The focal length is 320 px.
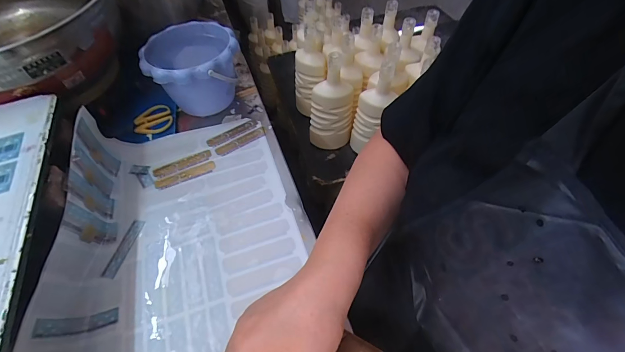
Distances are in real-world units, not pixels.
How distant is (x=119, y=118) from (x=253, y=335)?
516mm

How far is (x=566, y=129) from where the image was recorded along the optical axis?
18.9 centimetres

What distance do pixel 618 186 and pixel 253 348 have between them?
0.249 metres

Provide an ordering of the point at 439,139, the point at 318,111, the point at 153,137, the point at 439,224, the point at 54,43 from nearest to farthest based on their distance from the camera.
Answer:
the point at 439,224, the point at 439,139, the point at 54,43, the point at 153,137, the point at 318,111

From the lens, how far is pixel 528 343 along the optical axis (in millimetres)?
210

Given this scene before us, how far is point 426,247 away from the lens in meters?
0.270

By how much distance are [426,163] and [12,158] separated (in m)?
0.449

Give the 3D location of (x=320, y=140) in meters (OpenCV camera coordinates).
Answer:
(0.023, -0.097, 0.887)

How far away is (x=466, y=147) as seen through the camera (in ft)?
0.811

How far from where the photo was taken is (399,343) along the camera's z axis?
0.342 metres

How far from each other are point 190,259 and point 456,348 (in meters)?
0.321

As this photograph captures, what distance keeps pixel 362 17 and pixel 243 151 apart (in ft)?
1.855

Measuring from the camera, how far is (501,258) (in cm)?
21.9

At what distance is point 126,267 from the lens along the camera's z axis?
419 mm

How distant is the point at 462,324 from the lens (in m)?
0.240

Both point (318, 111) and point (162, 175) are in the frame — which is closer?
point (162, 175)

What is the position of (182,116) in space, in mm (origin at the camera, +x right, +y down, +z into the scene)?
(-238, -109, 588)

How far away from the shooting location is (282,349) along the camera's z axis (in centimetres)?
22.6

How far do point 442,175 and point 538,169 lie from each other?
7.5cm

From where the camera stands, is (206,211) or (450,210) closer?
(450,210)

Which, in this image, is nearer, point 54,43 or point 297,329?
point 297,329

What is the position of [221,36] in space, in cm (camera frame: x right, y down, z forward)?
(-15.9, -24.4, 56.1)

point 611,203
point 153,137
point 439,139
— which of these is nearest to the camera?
point 611,203
